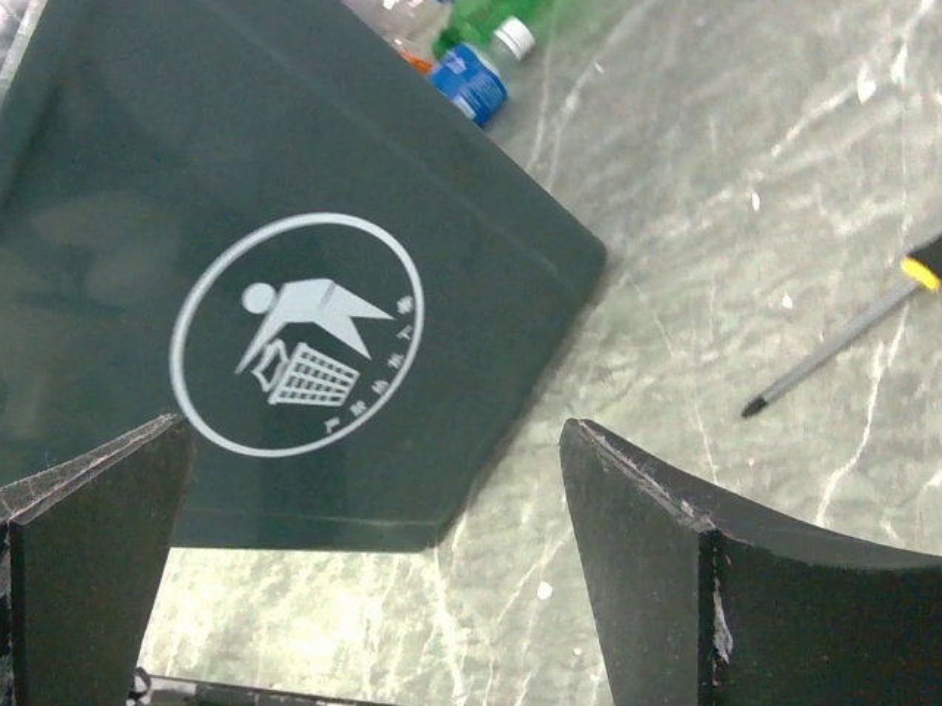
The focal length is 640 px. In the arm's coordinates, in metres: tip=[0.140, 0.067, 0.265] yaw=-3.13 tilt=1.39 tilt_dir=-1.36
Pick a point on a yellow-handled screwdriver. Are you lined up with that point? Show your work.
Yellow-handled screwdriver: pixel (933, 264)
Where the gripper would land if lowered straight down: (785, 542)
Offset right in the image ≈ 0.092 m
Offset up in the image ≈ 0.109 m
Image right, in the arm's axes = (cos(yaw), sin(yaw)) = (cos(-3.13), sin(-3.13)) = (-1.000, -0.012)
Image up, in the arm's axes = (-sin(yaw), cos(yaw)) = (0.012, -1.000)
Move = offset right · image right + offset up · image up = 0.092 · (-1.000, -0.012) + 0.109 · (0.012, -1.000) = (-0.091, -0.110) m
New position = tip + move = (0.140, 0.067) + (-0.091, -0.110) = (0.049, -0.043) m
Distance to move = √((-0.091)² + (-0.110)²) = 0.143 m
Lined up (within 0.02 m)? 0.143 ≥ 0.02, so no
